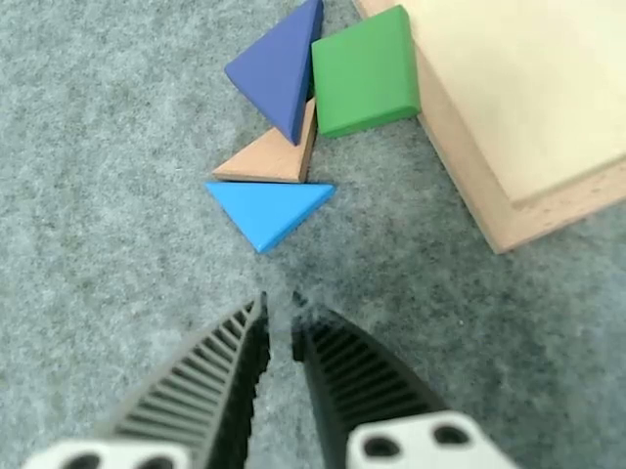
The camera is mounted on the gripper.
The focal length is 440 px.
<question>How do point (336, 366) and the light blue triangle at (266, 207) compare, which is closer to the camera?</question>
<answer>point (336, 366)</answer>
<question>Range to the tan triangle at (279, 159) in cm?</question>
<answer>16</answer>
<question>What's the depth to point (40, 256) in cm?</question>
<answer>19</answer>
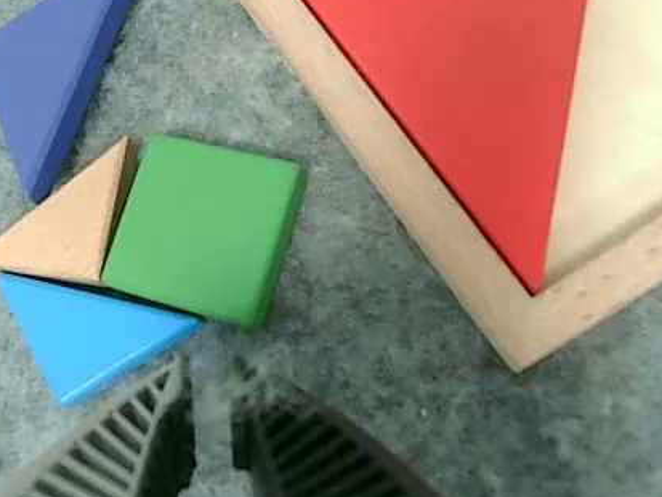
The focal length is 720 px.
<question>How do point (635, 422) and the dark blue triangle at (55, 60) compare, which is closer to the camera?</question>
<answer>point (635, 422)</answer>
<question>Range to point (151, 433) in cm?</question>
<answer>10</answer>
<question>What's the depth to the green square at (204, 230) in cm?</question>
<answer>15</answer>
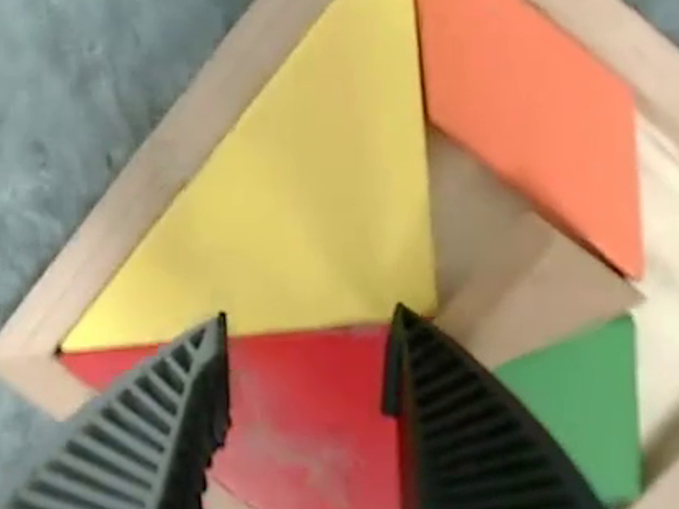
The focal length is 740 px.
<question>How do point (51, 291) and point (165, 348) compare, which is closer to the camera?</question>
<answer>point (165, 348)</answer>
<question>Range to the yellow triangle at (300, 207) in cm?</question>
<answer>13</answer>
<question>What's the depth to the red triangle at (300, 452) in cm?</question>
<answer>14</answer>
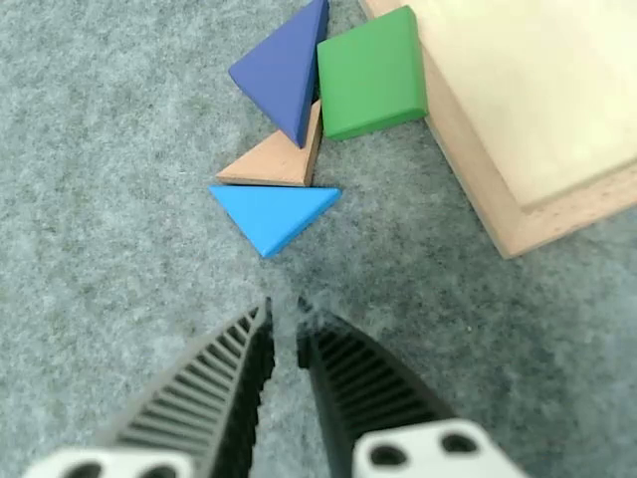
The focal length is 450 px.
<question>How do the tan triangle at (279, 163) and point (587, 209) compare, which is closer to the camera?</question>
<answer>point (587, 209)</answer>
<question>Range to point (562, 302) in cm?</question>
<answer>14</answer>
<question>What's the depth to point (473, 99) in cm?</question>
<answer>16</answer>
